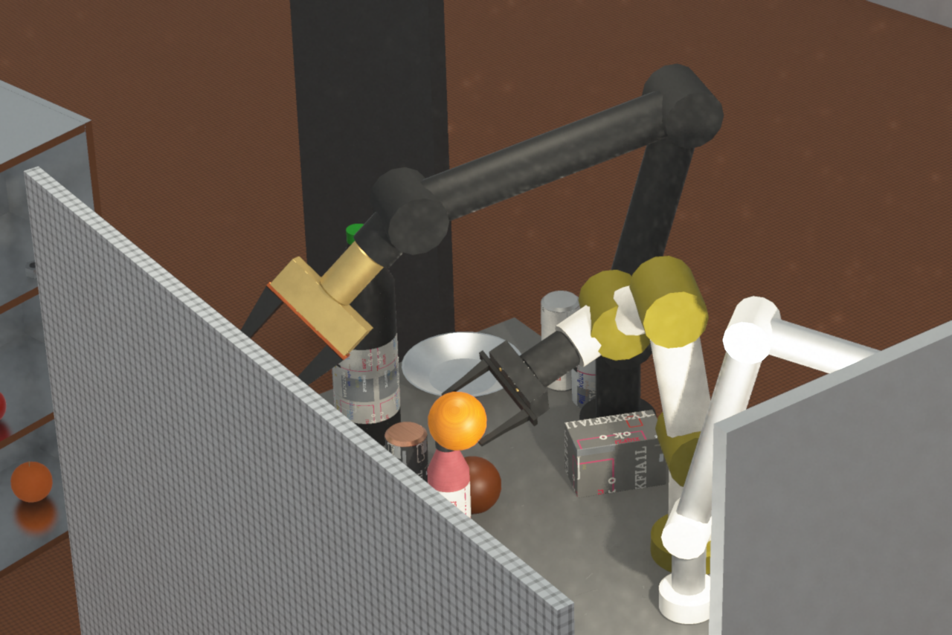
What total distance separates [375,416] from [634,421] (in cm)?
34.5

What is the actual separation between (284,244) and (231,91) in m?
0.745

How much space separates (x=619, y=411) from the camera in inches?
146.37

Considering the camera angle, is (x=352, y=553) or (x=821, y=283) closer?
(x=352, y=553)

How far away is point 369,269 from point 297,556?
473mm

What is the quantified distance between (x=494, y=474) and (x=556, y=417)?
0.240 metres

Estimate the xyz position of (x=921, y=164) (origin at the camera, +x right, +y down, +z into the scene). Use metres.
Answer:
(0.990, -0.340, 6.289)

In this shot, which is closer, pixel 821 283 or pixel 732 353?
pixel 732 353

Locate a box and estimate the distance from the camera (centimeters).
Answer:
[613, 453], 362.7 centimeters

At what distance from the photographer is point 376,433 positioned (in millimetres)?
3749

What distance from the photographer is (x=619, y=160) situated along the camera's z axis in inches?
249.69

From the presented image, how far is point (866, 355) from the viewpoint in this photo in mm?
3179

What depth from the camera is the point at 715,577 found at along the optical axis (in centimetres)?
281.7

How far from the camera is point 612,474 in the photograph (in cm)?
364.3

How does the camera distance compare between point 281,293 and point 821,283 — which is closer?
point 281,293

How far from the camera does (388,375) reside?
3.715m

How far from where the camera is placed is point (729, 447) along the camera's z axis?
2726mm

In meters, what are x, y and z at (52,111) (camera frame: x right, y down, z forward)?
(-0.732, -0.357, 4.883)
